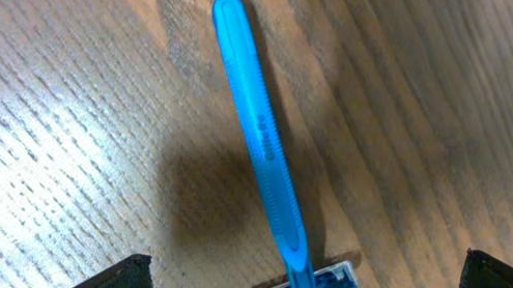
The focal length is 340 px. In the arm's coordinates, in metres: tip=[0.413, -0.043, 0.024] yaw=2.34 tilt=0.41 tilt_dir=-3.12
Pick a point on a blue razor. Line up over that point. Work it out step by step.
Blue razor: pixel (268, 162)
Where the gripper would land: (281, 245)
Error right in the image ≈ -0.004 m
Error up in the image ≈ 0.028 m
Image right, in the arm's axes = (cos(yaw), sin(yaw)) = (cos(2.34), sin(2.34)) = (-0.696, 0.718)
Image up, in the arm's axes = (-sin(yaw), cos(yaw)) = (-0.718, -0.696)
Move = error right × image right + error up × image up = -0.004 × (-0.696, 0.718) + 0.028 × (-0.718, -0.696) = (-0.017, -0.022) m
Target = tip + move = (0.413, -0.043) + (-0.017, -0.022) = (0.396, -0.065) m
Length of the move = √((-0.017)² + (-0.022)²) = 0.028 m
Lined up before the move (within 0.02 m)? 0.028 ≥ 0.02, so no
